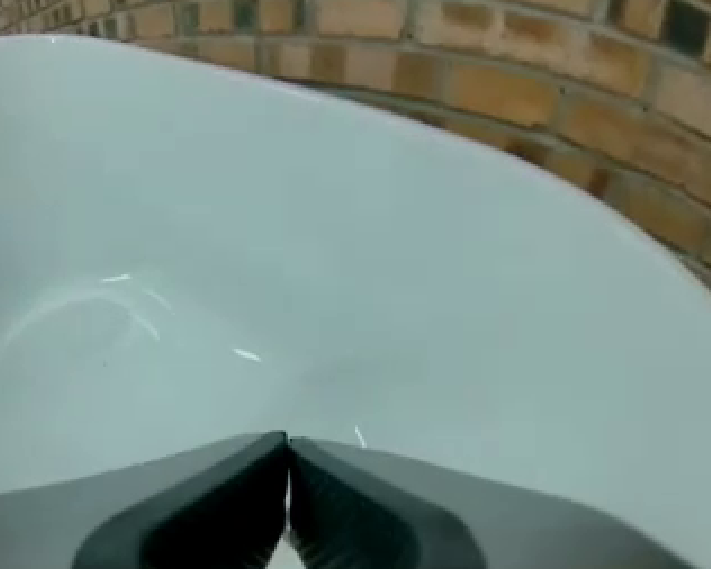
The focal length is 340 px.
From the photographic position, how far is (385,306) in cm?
42.5

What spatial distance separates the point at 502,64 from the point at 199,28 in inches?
16.08

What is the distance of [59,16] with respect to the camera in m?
0.45

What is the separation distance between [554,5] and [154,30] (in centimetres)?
56.0

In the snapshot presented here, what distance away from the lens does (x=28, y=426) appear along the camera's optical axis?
415 mm

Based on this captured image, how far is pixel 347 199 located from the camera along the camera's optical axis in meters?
0.39

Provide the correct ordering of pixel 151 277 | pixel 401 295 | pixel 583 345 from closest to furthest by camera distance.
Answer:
pixel 583 345 < pixel 401 295 < pixel 151 277

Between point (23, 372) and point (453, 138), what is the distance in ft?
2.67

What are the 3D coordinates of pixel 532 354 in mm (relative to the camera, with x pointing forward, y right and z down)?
(344, 185, 72)

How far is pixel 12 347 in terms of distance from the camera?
0.47m

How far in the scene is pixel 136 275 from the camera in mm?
571

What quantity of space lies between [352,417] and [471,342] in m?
0.22

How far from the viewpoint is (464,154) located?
0.32 meters

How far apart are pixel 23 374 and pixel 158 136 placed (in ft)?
1.76

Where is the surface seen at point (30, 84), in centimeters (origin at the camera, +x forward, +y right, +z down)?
(41.3, -62.3, -40.2)

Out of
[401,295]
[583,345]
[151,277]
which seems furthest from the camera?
[151,277]

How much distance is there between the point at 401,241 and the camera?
1.252 ft

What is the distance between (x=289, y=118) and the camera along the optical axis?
0.37m

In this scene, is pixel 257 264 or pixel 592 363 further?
pixel 257 264

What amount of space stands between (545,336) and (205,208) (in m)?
0.47

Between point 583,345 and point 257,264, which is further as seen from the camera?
point 257,264

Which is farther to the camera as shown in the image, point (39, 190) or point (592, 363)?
point (39, 190)

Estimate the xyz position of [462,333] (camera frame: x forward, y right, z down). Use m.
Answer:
(0.388, 0.122, 0.056)
